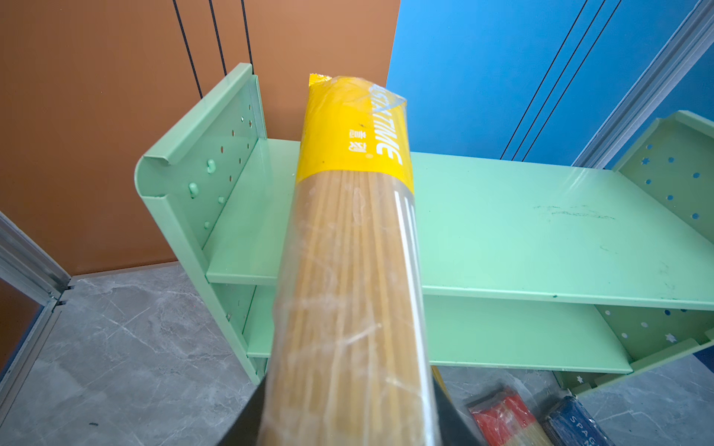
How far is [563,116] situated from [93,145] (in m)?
0.864

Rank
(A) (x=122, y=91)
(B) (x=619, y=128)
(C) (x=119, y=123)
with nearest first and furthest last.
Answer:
(A) (x=122, y=91) → (C) (x=119, y=123) → (B) (x=619, y=128)

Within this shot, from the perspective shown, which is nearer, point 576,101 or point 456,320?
point 456,320

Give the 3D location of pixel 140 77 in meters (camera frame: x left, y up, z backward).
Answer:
(0.264, 0.168, -0.317)

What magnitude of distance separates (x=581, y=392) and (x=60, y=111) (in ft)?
2.680

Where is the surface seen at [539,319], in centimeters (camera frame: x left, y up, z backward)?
(-27.1, -13.4, -35.4)

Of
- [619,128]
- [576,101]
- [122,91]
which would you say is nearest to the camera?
[122,91]

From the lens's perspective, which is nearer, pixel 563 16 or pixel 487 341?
pixel 487 341

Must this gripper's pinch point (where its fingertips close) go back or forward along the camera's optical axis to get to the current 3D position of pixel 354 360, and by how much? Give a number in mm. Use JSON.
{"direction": "back", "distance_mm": 34}

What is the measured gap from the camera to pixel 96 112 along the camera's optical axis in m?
0.330

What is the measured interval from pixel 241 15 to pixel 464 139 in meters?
0.439

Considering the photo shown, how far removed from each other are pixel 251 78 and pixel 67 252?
1.606ft

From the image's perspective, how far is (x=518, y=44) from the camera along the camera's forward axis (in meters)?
0.419

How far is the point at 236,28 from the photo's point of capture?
31.3 cm

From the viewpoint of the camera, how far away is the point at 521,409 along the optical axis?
364mm

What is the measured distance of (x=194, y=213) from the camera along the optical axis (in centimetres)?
18.6

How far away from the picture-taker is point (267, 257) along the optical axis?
0.202 meters

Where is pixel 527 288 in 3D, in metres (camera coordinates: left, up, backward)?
(-0.145, -0.053, -0.202)

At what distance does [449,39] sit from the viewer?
386 mm

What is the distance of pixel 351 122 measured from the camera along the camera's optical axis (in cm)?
13.4

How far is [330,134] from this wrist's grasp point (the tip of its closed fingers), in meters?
0.097

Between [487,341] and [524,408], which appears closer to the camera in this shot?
[487,341]

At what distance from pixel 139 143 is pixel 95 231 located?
205 mm

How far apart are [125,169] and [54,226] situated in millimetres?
176

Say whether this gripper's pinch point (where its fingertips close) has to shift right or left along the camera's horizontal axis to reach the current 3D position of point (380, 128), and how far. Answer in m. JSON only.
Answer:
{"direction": "right", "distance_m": 0.018}

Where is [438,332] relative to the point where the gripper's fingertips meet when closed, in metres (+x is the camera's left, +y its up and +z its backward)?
(-0.119, -0.089, -0.234)

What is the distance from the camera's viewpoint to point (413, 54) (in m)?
0.386
